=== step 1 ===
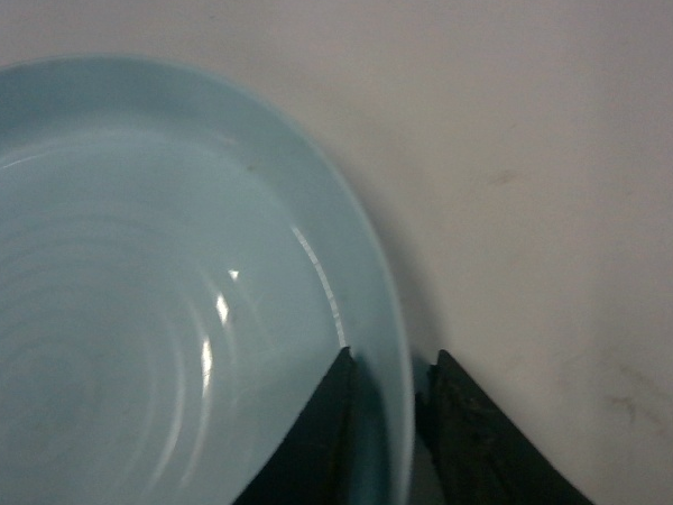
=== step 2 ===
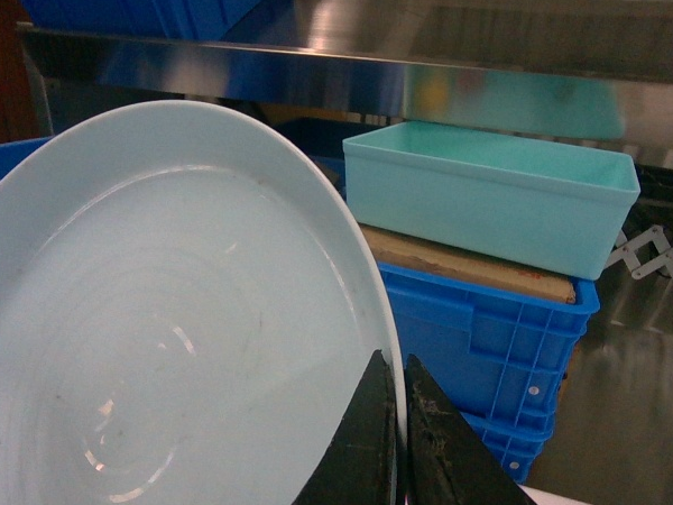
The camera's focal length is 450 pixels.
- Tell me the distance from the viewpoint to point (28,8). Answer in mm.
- Maybe 780 millimetres.
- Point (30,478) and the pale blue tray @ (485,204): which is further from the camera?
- The pale blue tray @ (485,204), by depth.
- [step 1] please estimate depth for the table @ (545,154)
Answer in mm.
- Estimated at 111 millimetres.
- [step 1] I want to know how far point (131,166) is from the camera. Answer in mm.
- Point (131,166) sits about 126 millimetres away.
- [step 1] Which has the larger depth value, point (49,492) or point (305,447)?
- The more distant is point (49,492).
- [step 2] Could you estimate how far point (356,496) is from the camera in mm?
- 61 millimetres, roughly.
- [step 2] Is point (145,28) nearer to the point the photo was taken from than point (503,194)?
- No.
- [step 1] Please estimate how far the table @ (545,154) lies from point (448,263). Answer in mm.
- Somewhere around 38 millimetres.
